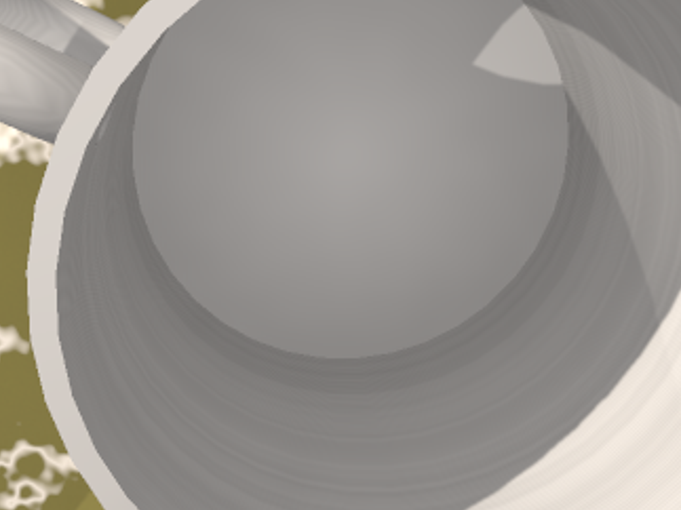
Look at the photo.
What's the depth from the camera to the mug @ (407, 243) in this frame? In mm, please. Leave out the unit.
199
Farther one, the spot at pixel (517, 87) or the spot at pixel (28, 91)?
spot at pixel (517, 87)
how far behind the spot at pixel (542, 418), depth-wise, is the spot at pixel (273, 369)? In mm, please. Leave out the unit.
32
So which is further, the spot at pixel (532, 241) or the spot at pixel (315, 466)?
spot at pixel (532, 241)
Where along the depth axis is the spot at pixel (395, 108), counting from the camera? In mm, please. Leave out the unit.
192
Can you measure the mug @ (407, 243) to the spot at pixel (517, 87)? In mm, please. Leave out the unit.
33
